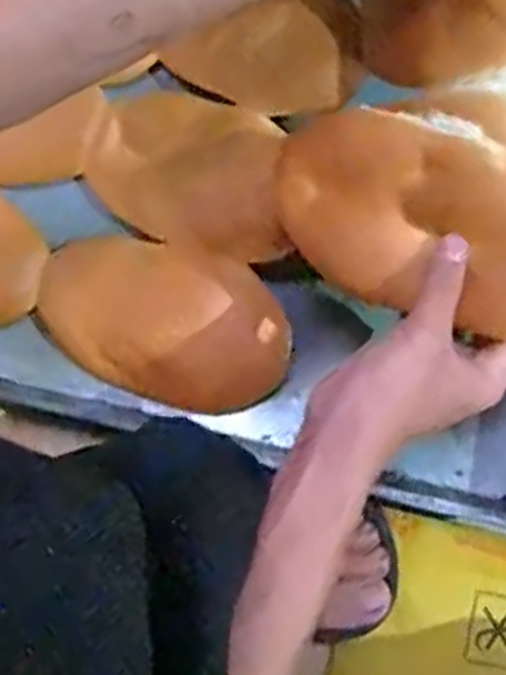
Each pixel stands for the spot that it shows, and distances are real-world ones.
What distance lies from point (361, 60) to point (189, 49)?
0.473ft

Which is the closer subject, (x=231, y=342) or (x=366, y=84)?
(x=366, y=84)

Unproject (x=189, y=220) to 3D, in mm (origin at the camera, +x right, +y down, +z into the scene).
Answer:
(-44, -84, 597)

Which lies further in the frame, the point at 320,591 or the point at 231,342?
the point at 231,342

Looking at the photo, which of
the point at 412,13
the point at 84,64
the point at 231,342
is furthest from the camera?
the point at 231,342

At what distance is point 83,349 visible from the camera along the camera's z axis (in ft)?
2.018

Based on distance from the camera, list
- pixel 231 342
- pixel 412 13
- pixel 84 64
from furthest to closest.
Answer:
pixel 231 342, pixel 412 13, pixel 84 64

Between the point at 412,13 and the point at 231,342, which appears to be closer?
the point at 412,13

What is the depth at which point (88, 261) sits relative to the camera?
622mm

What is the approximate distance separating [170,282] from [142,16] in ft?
0.736

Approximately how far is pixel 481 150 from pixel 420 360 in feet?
0.389

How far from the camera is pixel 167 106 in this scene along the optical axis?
23.28 inches

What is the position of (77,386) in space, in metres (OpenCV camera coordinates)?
(-0.120, 0.031, 0.623)

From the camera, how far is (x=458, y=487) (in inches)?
23.10

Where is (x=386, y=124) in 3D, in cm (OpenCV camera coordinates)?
(7.5, -12.0, 45.6)

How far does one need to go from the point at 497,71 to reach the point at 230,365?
266mm

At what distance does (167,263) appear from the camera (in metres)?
0.603

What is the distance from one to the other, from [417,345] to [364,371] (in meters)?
0.031

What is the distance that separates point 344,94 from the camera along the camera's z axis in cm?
52.8

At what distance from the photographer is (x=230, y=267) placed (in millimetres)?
584

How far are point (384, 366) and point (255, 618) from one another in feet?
0.439

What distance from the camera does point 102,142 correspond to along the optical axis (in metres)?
0.614

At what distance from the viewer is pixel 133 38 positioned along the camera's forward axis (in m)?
0.416
